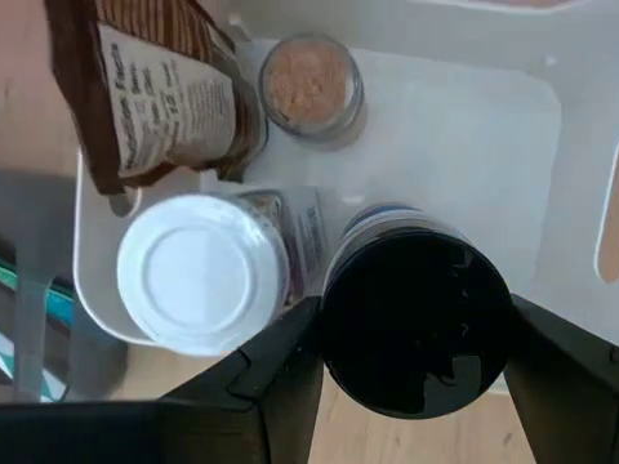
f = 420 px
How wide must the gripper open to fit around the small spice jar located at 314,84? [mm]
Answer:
37 mm
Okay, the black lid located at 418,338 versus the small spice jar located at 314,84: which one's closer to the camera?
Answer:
the black lid
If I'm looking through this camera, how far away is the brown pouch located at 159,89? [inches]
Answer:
4.8 in
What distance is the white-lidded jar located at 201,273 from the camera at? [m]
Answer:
0.109 m
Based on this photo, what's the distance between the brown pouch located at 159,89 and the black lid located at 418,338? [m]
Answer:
0.103 m
